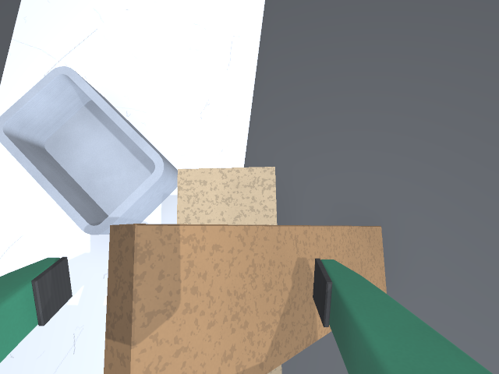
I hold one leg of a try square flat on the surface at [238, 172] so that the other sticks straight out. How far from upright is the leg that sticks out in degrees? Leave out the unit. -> 0
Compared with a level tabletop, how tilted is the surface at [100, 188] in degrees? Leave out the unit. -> 0
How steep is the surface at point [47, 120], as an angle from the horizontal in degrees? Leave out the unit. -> 90
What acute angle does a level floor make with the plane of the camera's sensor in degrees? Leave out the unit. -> 8
